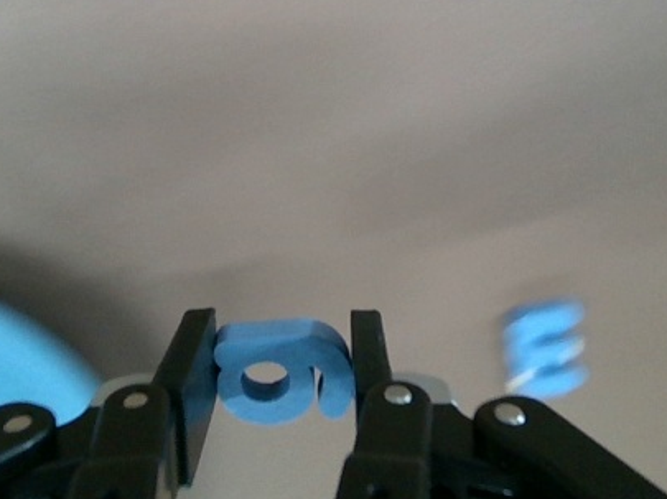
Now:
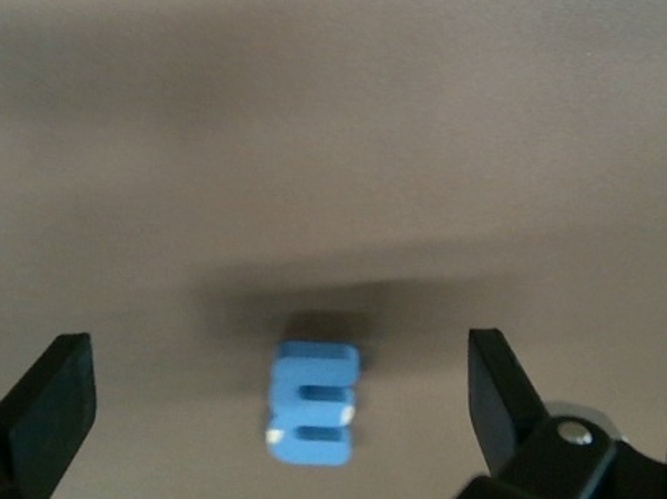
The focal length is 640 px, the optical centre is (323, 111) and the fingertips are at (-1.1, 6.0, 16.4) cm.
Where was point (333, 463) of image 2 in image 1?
[574, 387]
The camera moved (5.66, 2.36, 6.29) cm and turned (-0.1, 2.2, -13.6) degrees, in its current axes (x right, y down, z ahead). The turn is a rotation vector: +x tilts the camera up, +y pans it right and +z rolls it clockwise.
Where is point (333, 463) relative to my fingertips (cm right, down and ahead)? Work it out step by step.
Match in image 1: (574, 387)
Lens distortion: small
Without the rotation = (574, 387) rotated by (0.1, -2.2, 13.6) degrees = (476, 430)
Parallax in x = 476 − 333 = 143 px
Pixels from centre = 476 − 323 = 153 px
Depth = (focal length × move right − pixels from centre × move ahead) ÷ parallax = (640 × 5.66 − 153 × 6.29) ÷ 143 = (3622.4 − 962.37) ÷ 143 = 2660.03 ÷ 143 = 18.6 cm
Right of the camera ≈ 0.3 cm
Down from the camera ≈ 10.4 cm
Offset = (right, down, depth) − fingertips = (0.3, 10.4, 18.6) − (-1.1, 6.0, 16.4) = (1.4, 4.4, 2.2) cm
Between the fingers? no
